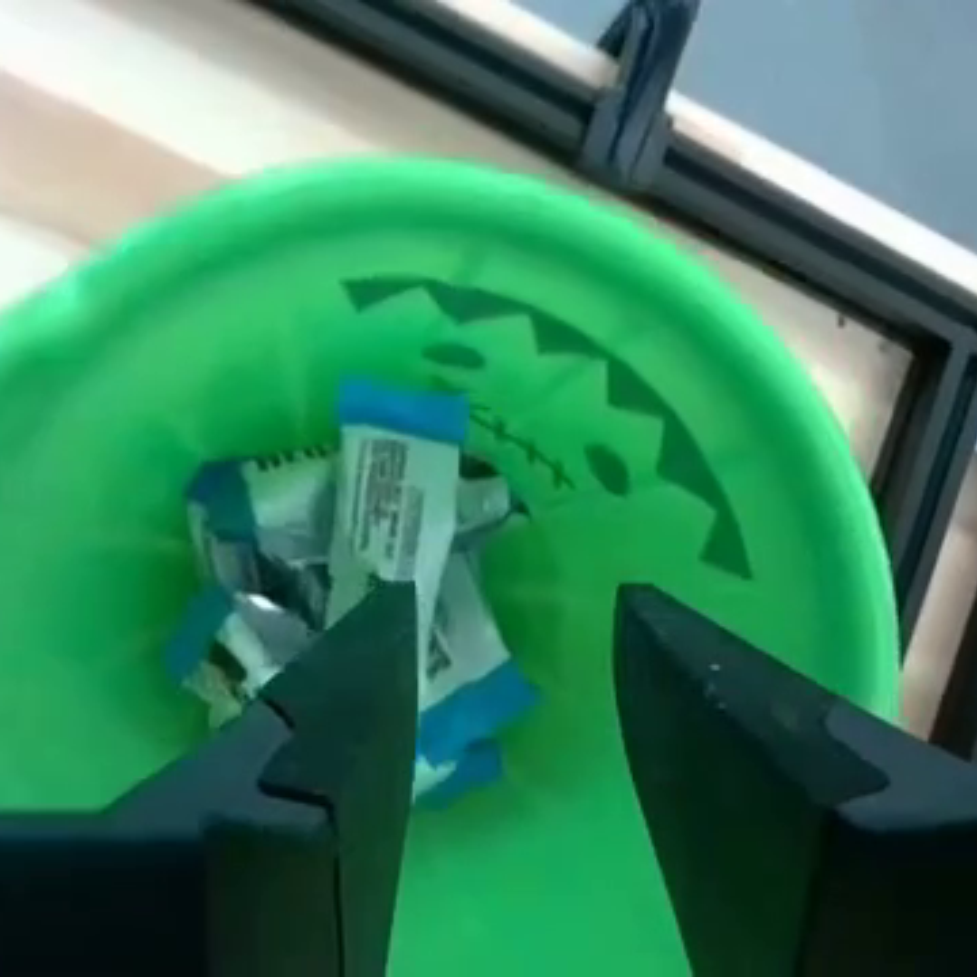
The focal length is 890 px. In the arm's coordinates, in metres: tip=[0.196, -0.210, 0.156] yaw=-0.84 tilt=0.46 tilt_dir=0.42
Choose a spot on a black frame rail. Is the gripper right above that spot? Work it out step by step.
Black frame rail: pixel (601, 131)
Going straight down, the gripper lands at: (408, 587)
Gap right in the image: about 0.055 m
Gap up in the image: about 0.138 m
Image right, in the arm's axes = (cos(yaw), sin(yaw)) = (cos(-0.84), sin(-0.84)) = (0.667, -0.745)
Image up, in the arm's axes = (-sin(yaw), cos(yaw)) = (0.745, 0.667)
Move = gap right * image right + gap up * image up = 0.055 * (0.667, -0.745) + 0.138 * (0.745, 0.667) = (0.139, 0.051) m
New position = tip + move = (0.196, -0.210) + (0.139, 0.051) = (0.335, -0.159) m
Length of the move = sqrt(0.139^2 + 0.051^2) = 0.148 m
Lined up (within 0.02 m)? 0.148 >= 0.02, so no
